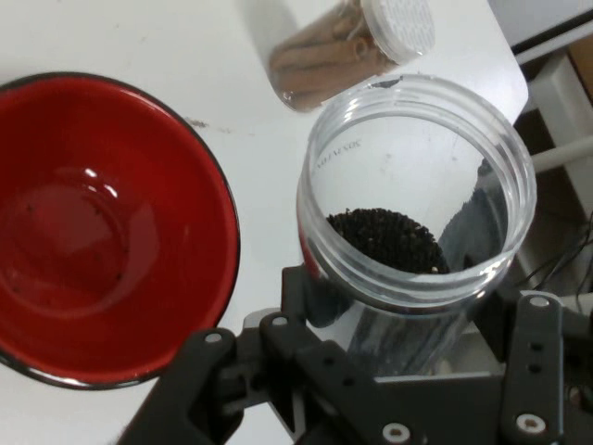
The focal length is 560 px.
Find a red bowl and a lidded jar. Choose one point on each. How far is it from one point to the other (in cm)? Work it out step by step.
Red bowl: at (92, 233), depth ~ 32.2 cm
Lidded jar: at (324, 64), depth ~ 42.2 cm
Offset in the image plane ~ 18.6 cm
Depth offset = 42.2 - 32.2 = 10.0 cm
Straight-line distance = sqrt(offset in the image plane**2 + depth offset**2) = sqrt(18.6**2 + 10.0**2) = 21.1 cm
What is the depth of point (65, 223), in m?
0.314
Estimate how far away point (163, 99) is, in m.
0.381
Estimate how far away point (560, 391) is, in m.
0.104
